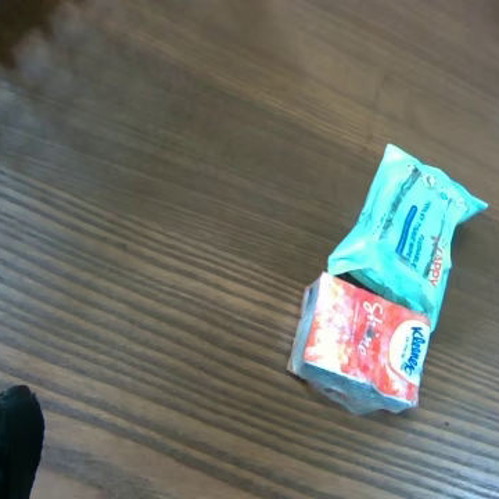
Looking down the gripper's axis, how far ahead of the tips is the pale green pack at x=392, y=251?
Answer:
17.9 centimeters
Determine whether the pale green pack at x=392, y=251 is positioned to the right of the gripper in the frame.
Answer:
yes
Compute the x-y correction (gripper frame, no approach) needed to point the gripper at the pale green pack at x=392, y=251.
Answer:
right 6.0 centimeters, down 5.1 centimeters
